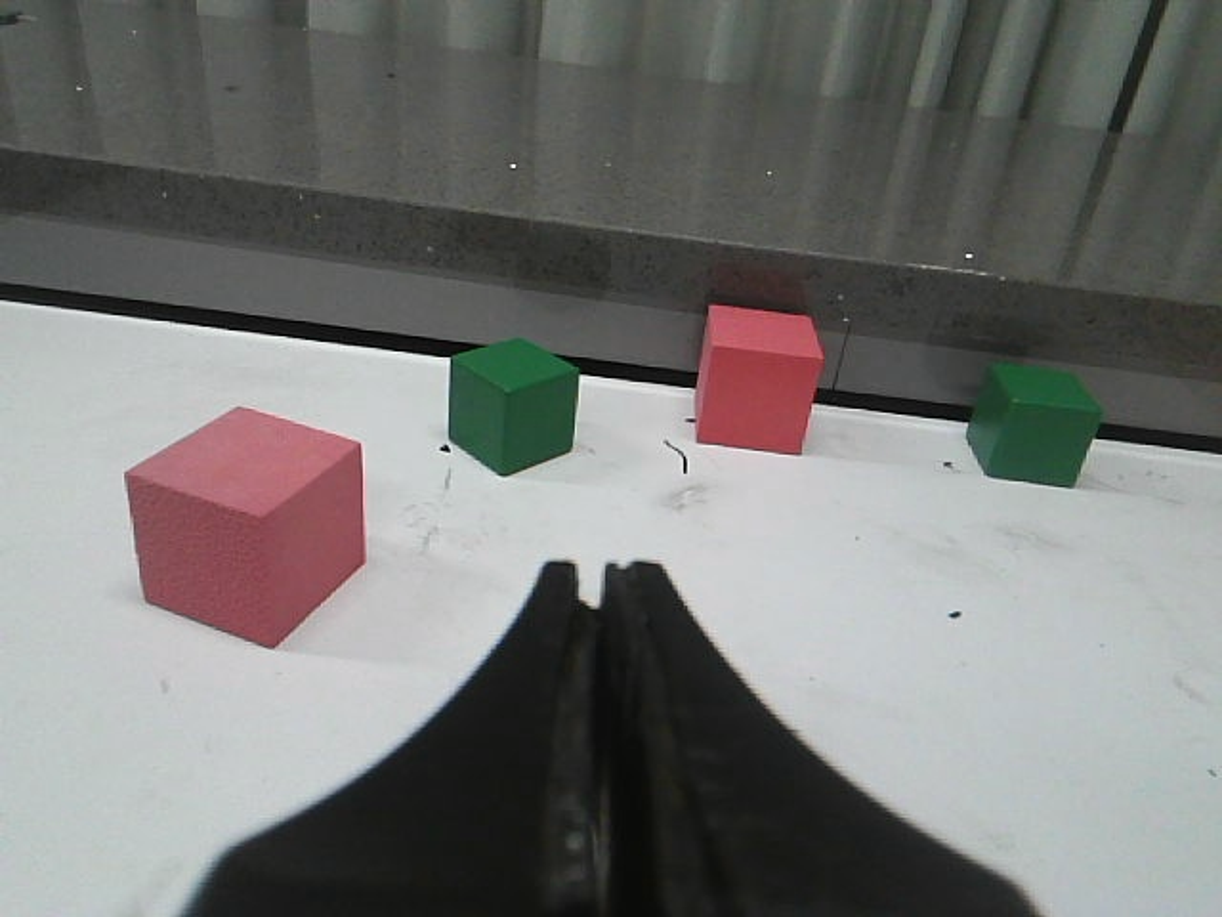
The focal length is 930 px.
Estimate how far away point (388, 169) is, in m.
0.603
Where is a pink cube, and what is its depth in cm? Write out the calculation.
Location: (249, 511)
Edges: (126, 486), (363, 560)
Apparent span = √((363 - 126)² + (560 - 486)²) = 248 px
Real span ≈ 9.5 cm
Distance from the camera = focal length · real span / apparent span = 930 · 9.5 / 248 = 35.6 cm
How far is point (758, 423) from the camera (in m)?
0.515
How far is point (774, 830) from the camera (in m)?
0.061
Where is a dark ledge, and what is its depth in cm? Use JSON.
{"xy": [944, 237], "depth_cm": 59.7}
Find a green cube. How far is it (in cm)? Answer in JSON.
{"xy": [510, 390], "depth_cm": 45.2}
